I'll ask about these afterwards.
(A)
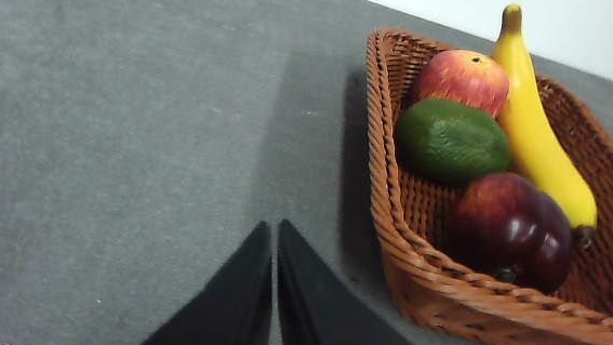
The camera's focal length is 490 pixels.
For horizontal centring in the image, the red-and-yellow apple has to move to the left.
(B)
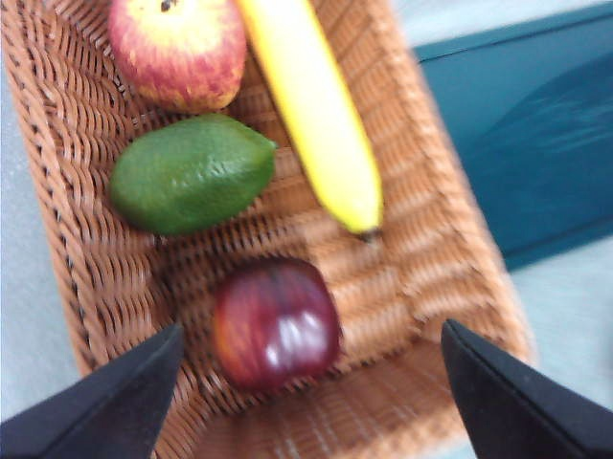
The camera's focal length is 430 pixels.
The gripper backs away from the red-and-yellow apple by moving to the right.
